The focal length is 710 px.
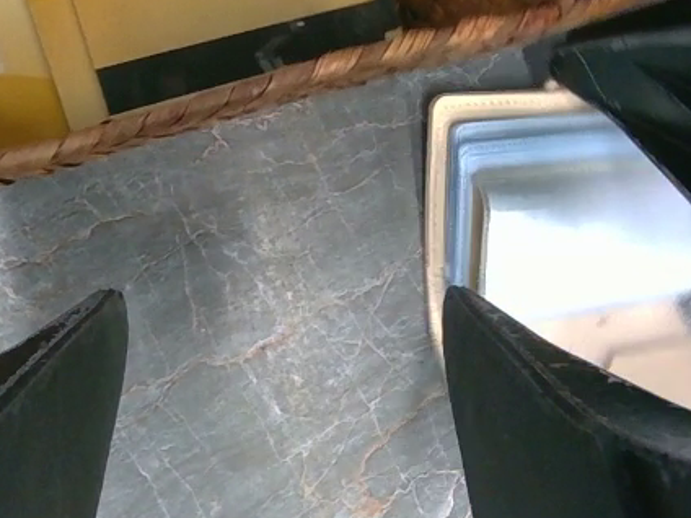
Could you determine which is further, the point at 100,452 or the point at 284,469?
the point at 284,469

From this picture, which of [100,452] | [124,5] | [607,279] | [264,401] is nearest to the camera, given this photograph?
[100,452]

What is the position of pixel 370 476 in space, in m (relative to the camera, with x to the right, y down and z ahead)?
(0.008, 0.074, 0.246)

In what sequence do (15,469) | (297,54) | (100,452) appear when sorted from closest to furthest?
1. (15,469)
2. (100,452)
3. (297,54)

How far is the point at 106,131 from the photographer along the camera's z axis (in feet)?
0.423

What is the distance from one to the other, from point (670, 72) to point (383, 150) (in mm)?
86

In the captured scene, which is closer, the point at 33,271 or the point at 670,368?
the point at 33,271

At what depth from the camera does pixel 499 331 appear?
11.6 centimetres

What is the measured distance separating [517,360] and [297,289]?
0.130 metres

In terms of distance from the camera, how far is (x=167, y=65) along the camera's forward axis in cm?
18.8

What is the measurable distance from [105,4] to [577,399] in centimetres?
15.5

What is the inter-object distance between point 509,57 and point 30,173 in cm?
17.5

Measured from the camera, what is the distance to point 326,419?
23.6cm

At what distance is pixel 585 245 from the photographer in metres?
0.269

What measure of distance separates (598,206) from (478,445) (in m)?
0.172

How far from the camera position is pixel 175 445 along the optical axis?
0.714 feet

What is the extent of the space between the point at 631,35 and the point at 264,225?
11.8 centimetres

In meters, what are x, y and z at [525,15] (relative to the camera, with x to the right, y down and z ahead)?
(0.040, -0.055, 0.159)

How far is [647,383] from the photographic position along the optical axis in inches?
11.34

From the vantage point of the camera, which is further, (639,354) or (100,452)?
(639,354)

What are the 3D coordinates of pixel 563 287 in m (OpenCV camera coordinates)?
(0.079, 0.010, 0.267)

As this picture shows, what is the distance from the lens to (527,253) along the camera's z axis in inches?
10.20

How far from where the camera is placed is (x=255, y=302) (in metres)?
0.222
